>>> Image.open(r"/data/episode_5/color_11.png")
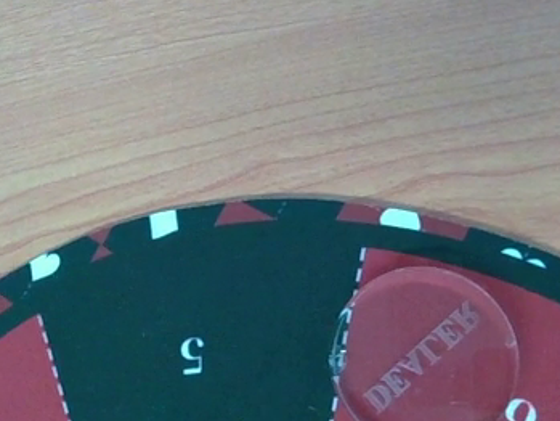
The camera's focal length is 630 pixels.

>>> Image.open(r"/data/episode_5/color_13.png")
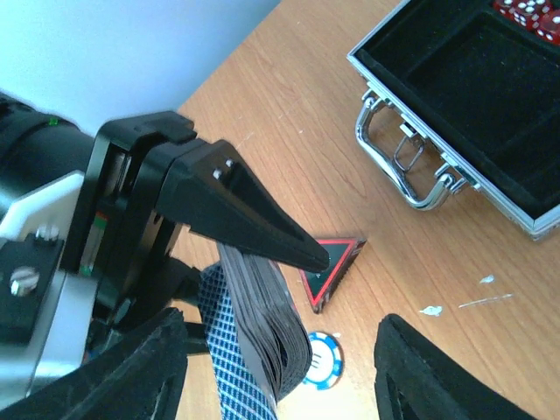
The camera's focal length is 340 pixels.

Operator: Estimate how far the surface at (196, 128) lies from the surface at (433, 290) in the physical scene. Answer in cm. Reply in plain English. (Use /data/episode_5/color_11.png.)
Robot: I get 11.8 cm.
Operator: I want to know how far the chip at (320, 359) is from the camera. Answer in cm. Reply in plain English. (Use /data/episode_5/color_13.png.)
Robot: About 25.1 cm from the camera.
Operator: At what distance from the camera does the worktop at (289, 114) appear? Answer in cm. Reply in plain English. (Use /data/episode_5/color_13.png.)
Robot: Roughly 36.7 cm from the viewpoint.
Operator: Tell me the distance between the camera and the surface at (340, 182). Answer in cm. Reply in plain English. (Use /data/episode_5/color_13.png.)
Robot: Around 29.7 cm.
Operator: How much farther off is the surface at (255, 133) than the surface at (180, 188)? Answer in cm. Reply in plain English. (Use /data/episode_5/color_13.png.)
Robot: Depth difference is 27.1 cm.
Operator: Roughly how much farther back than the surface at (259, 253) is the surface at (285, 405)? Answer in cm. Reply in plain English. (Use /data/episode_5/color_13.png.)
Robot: Roughly 12.0 cm farther from the camera.
